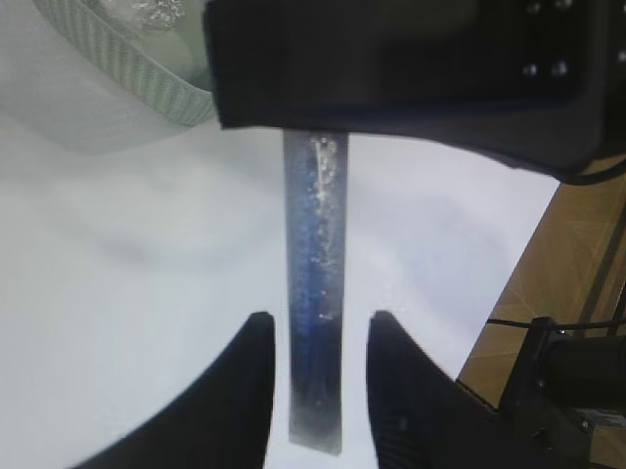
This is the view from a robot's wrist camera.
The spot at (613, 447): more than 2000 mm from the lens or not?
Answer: No.
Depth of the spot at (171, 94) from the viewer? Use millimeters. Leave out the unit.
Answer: 394
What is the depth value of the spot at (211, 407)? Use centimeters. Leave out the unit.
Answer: 7.7
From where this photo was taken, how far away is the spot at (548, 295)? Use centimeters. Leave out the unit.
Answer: 186.0
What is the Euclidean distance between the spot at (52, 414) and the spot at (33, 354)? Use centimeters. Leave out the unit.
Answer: 4.6
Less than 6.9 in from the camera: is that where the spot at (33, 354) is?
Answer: No.
